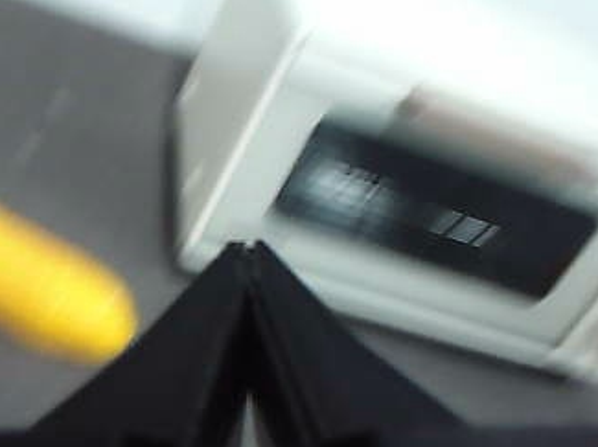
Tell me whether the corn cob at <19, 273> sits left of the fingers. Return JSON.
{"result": true}
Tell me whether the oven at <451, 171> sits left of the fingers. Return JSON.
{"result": false}
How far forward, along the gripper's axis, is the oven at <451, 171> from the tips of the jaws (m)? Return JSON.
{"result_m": 0.381}
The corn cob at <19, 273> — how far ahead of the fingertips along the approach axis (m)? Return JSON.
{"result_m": 0.291}
